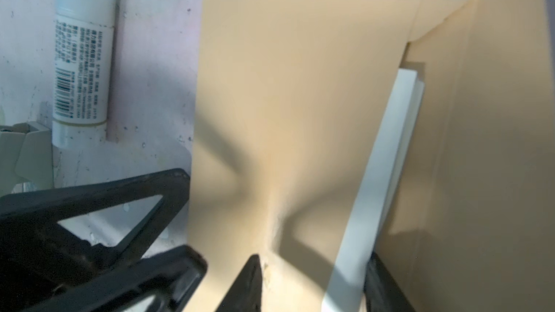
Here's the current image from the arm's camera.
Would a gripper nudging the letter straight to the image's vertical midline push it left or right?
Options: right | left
left
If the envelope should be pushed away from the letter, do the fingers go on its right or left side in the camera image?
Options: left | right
right
